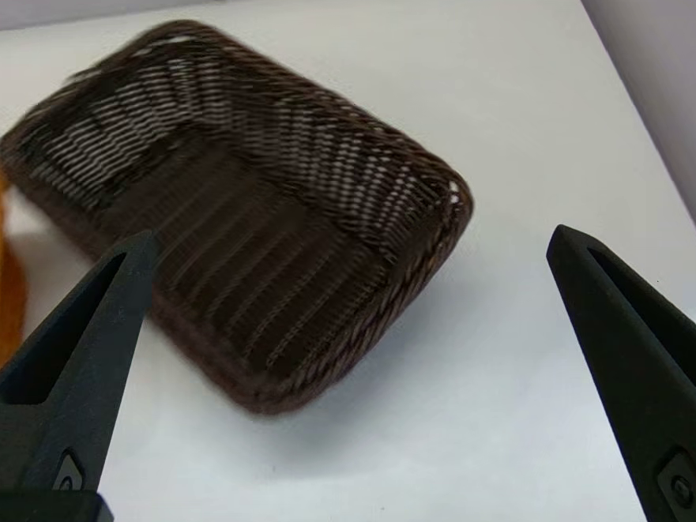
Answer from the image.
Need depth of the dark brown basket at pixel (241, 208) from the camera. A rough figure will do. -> 0.46 metres
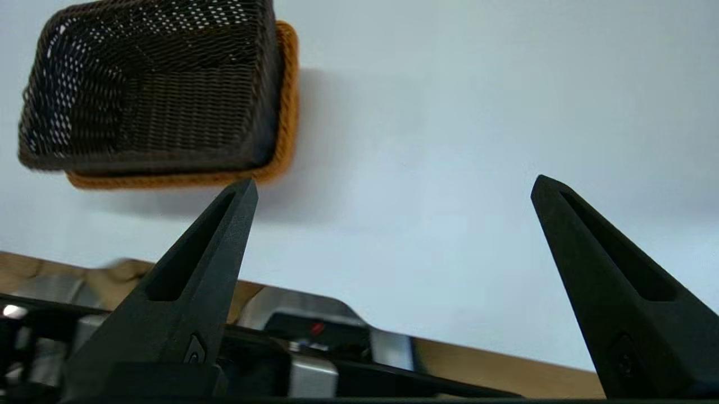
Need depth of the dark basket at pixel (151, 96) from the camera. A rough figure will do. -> 0.56 metres
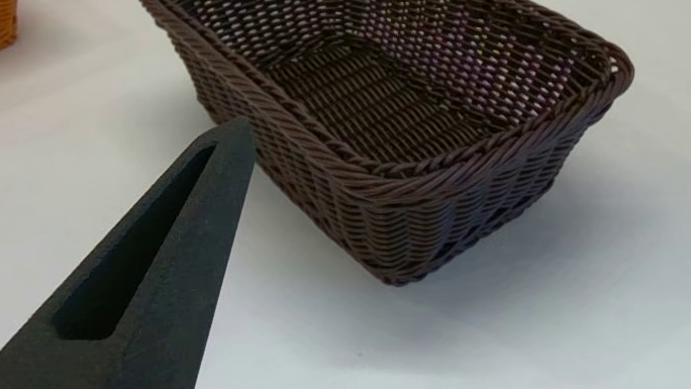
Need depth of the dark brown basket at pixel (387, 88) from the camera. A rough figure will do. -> 0.53 metres
